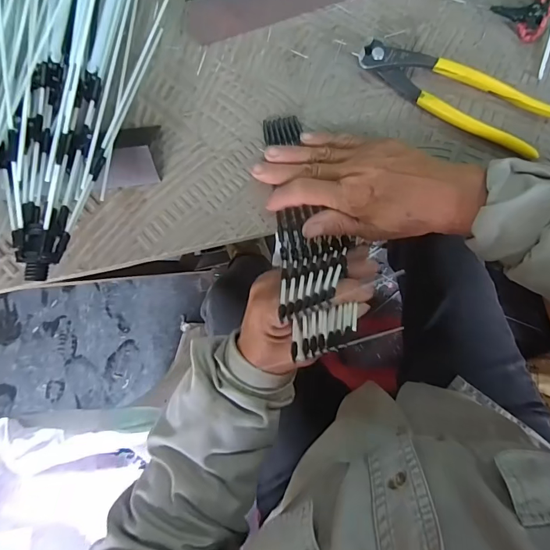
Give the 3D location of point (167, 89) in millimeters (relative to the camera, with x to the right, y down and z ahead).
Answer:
(-93, -165, 331)

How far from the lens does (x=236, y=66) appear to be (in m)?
0.321

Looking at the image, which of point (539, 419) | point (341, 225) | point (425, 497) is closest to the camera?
point (425, 497)

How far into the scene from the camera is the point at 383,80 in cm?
30.0

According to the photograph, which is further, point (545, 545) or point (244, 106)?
point (244, 106)

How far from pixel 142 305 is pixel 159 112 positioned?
0.936m

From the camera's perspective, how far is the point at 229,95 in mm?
323

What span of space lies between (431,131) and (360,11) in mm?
127

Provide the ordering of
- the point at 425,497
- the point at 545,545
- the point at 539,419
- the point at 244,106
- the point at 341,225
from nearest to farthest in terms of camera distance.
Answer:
the point at 545,545
the point at 425,497
the point at 341,225
the point at 244,106
the point at 539,419

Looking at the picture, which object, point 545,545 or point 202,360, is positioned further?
point 202,360

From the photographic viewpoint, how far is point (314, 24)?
0.312 metres

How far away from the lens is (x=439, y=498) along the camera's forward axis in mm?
233

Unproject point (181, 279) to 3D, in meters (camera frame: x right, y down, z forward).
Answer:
(-0.256, -0.006, 1.169)

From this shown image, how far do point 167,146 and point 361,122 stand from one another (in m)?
0.166

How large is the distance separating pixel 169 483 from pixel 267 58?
34.5 centimetres

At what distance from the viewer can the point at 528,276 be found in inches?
9.95

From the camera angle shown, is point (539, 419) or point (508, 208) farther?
point (539, 419)

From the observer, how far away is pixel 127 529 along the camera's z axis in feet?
1.106

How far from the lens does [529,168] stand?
0.810 feet

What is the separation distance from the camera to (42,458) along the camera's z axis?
618 millimetres

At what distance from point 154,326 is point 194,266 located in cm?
26.2

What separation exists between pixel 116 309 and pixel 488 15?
116.1cm

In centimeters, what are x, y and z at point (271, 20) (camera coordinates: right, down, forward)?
(-0.3, -22.9, 31.8)
